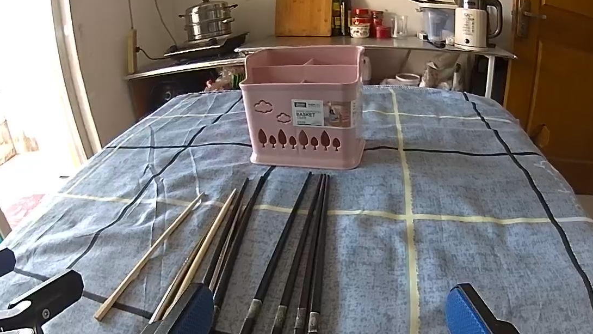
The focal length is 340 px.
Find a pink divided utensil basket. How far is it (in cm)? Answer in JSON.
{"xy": [302, 95], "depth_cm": 37.8}
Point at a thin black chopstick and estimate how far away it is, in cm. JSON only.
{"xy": [315, 200], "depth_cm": 35.8}
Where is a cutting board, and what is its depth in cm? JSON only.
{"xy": [302, 8], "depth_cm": 154.2}
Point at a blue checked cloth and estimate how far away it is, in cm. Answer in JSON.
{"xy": [451, 198], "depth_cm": 34.3}
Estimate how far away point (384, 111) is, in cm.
58.4
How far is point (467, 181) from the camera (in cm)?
37.2
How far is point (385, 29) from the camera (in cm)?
148.9
